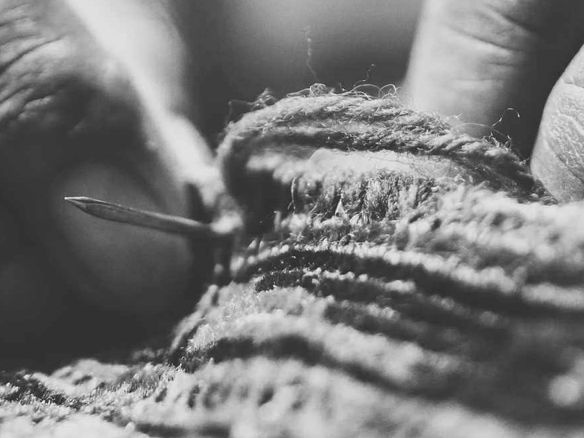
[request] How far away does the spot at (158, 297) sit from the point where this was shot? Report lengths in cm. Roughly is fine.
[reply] About 14 centimeters from the camera.
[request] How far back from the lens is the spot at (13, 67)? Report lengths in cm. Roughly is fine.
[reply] 14 centimeters or so.
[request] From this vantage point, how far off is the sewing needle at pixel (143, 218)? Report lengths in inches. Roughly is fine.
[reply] 5 inches.
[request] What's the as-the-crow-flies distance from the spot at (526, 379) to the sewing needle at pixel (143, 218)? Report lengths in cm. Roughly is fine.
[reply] My estimate is 5 centimeters.
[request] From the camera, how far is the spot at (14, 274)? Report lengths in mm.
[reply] The camera is 142 millimeters from the spot at (14, 274).
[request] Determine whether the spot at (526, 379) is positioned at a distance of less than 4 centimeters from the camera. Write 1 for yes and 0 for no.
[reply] 0
